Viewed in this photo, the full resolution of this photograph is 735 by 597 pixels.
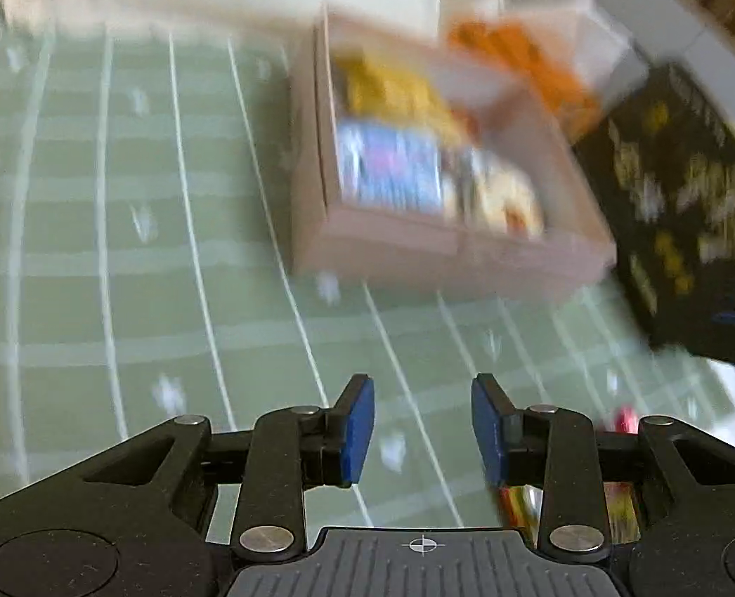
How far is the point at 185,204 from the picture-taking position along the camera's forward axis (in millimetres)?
279

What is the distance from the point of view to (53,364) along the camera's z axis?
20.4 centimetres

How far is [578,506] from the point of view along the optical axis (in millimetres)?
68

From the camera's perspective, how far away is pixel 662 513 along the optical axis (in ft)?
0.227

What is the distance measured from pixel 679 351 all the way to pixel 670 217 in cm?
12.2

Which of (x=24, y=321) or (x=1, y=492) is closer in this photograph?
(x=1, y=492)

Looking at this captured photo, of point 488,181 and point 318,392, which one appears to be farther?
point 488,181

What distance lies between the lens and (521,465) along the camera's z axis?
0.330 ft

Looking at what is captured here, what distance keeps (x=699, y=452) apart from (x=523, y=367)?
0.245 meters

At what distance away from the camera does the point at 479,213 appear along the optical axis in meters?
0.330

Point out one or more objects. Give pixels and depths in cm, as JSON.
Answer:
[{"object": "shallow pink box", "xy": [447, 234], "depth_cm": 27.0}, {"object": "green checked tablecloth", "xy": [67, 232], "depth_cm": 23.9}]

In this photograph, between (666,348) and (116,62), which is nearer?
(116,62)

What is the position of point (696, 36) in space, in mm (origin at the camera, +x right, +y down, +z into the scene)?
(771, -616, 956)

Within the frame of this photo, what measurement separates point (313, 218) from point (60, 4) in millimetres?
283

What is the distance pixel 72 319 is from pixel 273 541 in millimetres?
201

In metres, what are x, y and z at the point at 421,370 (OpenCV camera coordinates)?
(0.030, 0.040, 0.288)

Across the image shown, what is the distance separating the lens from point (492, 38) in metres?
0.450

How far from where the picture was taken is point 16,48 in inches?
10.98
